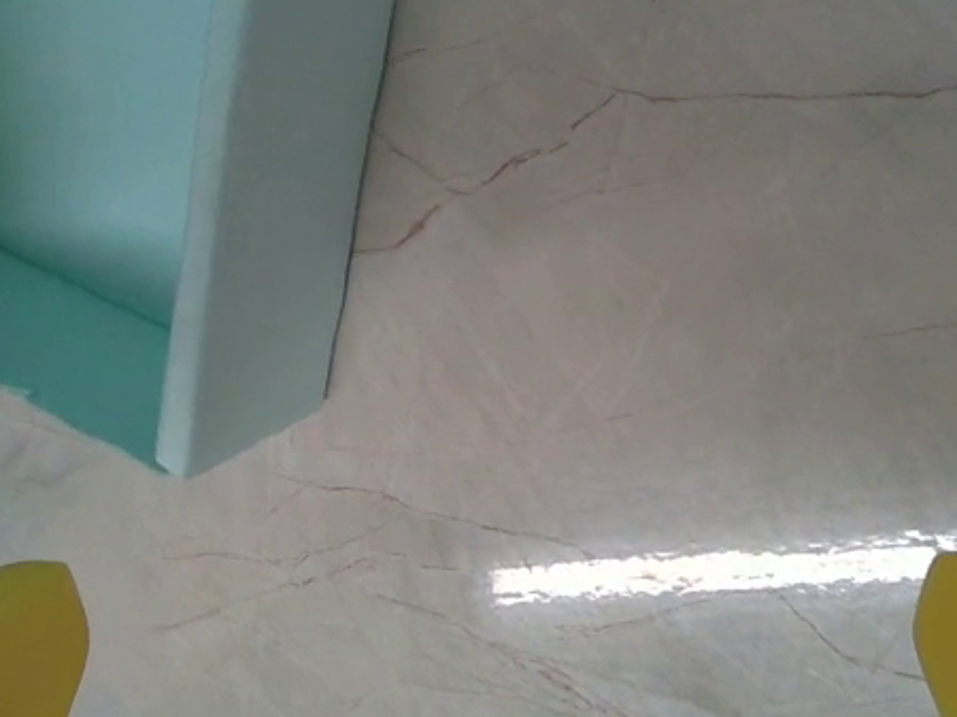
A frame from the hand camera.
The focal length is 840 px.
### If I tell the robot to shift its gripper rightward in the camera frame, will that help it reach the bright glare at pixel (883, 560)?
yes

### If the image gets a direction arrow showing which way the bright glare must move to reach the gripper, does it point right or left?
left

